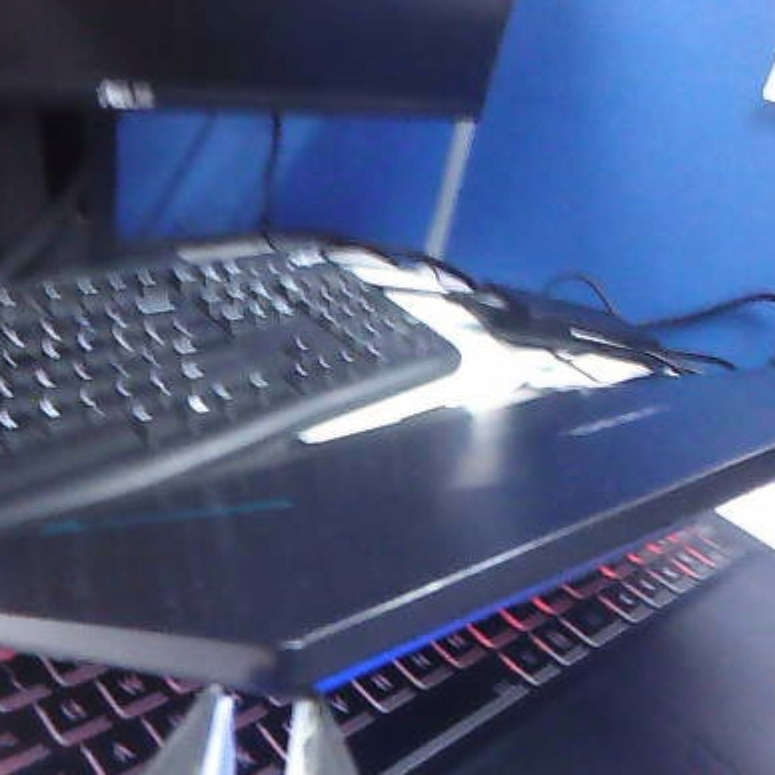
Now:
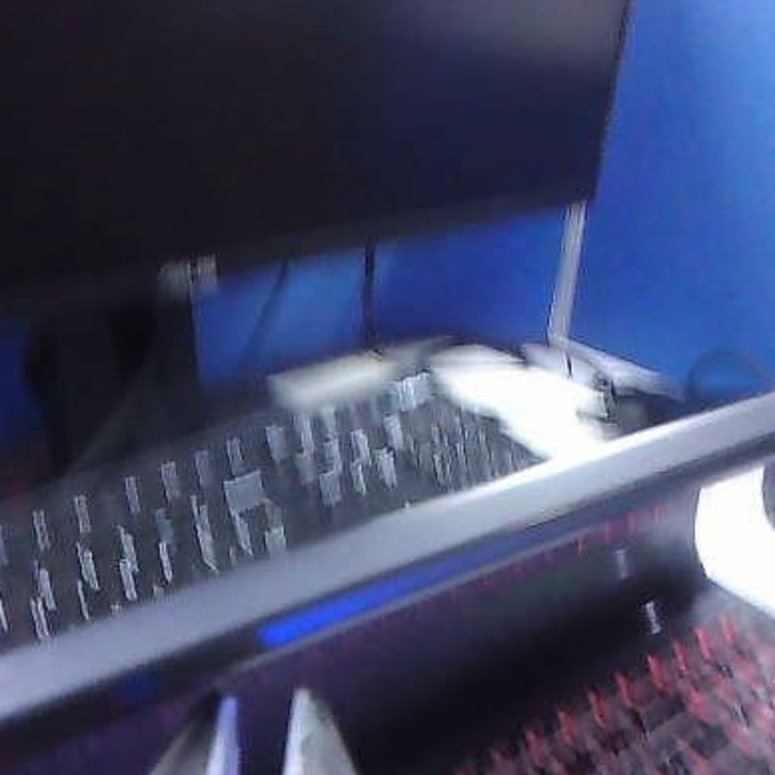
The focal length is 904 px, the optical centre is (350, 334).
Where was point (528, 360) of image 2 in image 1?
[402, 267]
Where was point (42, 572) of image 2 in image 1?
out of view
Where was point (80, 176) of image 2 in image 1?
out of view
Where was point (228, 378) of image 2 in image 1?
[132, 237]
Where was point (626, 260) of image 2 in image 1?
[499, 193]
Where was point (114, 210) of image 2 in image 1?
[73, 16]
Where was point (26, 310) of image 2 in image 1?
out of view
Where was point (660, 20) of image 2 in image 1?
out of view
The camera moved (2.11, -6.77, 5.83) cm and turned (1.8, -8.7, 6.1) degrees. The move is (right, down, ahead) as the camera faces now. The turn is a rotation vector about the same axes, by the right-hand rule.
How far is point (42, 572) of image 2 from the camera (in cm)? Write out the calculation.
Match in image 1: out of view, so can't triangulate
Depth ~ 37.6 cm
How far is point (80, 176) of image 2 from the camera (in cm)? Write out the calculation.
Match in image 1: out of view, so can't triangulate
Depth ~ 35.1 cm
